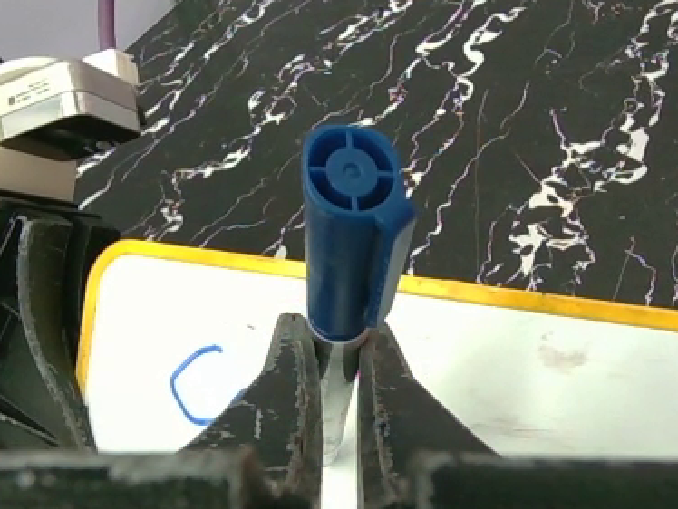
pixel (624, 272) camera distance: 382 millimeters
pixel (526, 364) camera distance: 201 millimeters
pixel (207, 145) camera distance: 580 millimeters
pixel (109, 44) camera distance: 317 millimeters
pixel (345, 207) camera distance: 80 millimeters
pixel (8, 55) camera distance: 683 millimeters
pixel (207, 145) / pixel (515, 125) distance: 247 millimeters
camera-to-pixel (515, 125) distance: 487 millimeters
